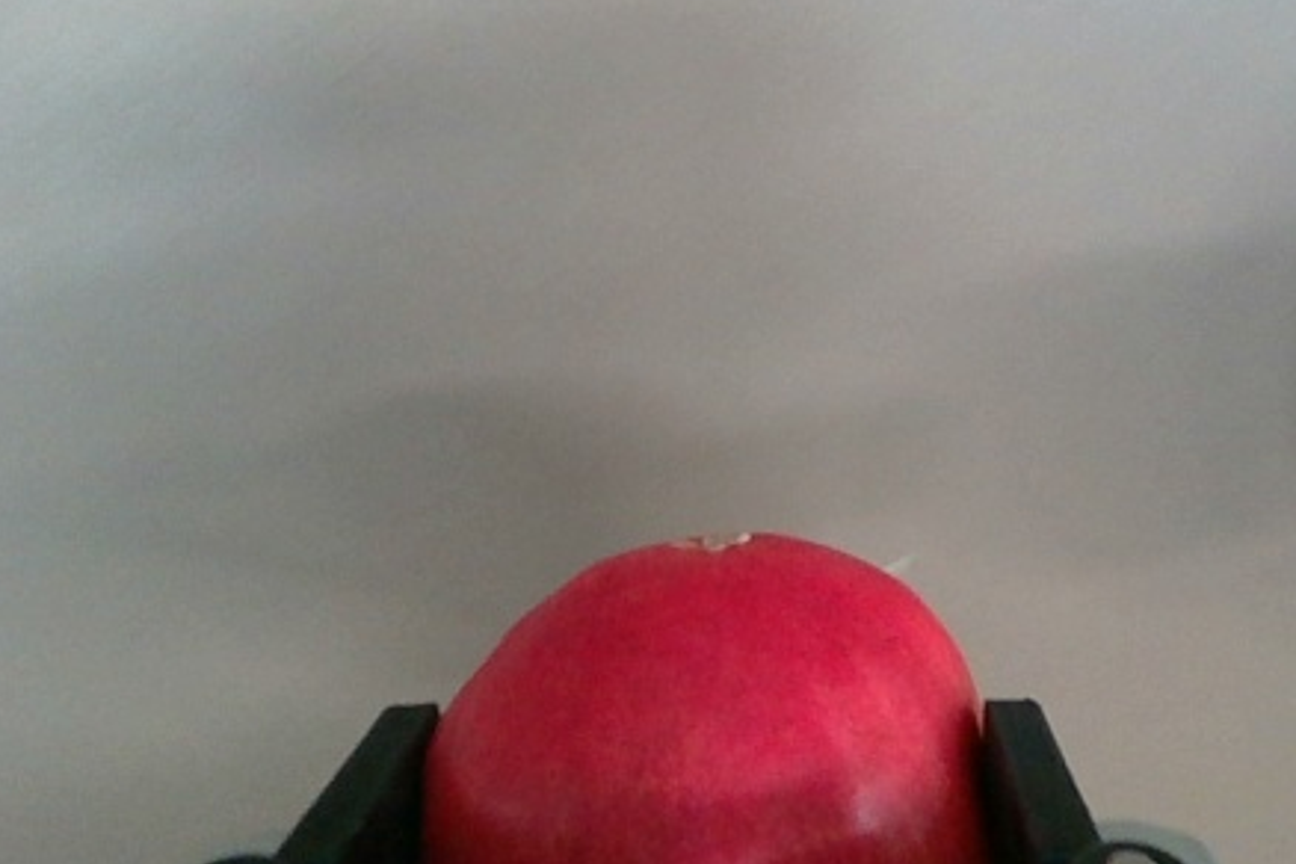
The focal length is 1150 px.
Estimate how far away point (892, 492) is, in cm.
27.4
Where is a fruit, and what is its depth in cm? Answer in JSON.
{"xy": [705, 770], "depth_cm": 12.7}
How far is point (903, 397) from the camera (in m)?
0.267
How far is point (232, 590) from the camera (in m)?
0.282
